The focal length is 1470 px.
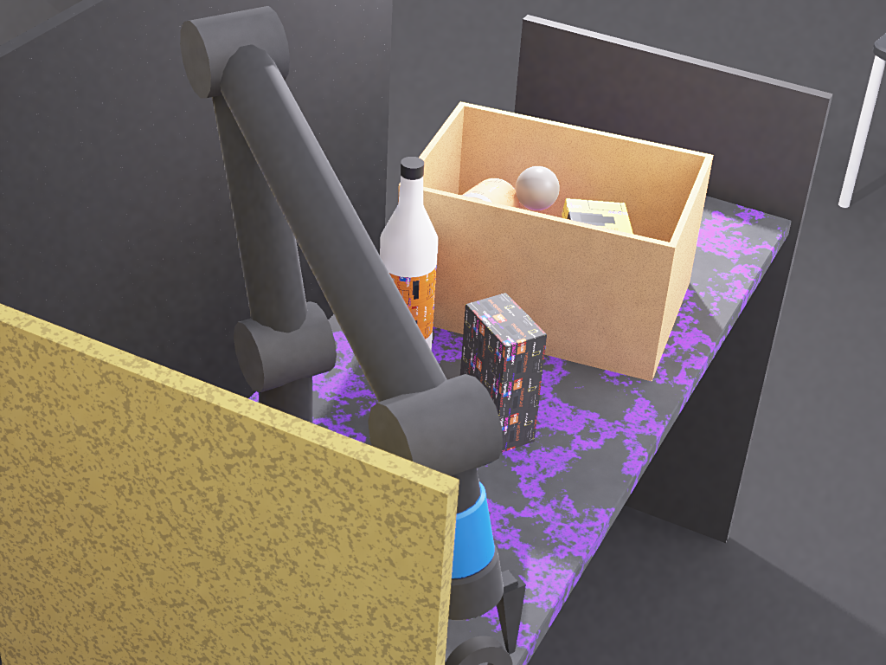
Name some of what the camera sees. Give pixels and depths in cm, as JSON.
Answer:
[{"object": "ball", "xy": [537, 188], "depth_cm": 205.8}, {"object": "box", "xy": [505, 363], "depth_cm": 179.1}]

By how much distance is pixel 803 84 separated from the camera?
4.451 metres

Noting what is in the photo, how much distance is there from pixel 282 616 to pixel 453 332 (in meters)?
0.808

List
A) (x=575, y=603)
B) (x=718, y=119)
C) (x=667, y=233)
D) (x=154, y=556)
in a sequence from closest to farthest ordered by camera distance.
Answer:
1. (x=154, y=556)
2. (x=667, y=233)
3. (x=718, y=119)
4. (x=575, y=603)

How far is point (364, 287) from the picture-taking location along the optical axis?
138.4 centimetres

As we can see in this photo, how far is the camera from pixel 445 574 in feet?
3.971

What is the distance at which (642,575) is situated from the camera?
108.83 inches

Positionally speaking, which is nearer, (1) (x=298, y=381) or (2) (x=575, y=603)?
(1) (x=298, y=381)

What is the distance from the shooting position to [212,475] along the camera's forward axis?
127.4 cm

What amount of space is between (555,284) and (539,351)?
0.641ft

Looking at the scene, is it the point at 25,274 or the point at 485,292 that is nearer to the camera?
the point at 25,274

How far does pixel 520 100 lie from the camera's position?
253.5 centimetres

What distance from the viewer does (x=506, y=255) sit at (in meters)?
1.982

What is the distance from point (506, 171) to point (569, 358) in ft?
1.091

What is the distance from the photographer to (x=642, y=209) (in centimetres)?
216.3

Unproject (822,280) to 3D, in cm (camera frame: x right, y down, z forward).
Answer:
(93.0, -12.6, 359.6)

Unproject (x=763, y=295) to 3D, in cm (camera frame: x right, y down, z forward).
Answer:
(54.9, -6.3, 251.3)

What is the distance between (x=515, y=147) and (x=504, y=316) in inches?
17.19
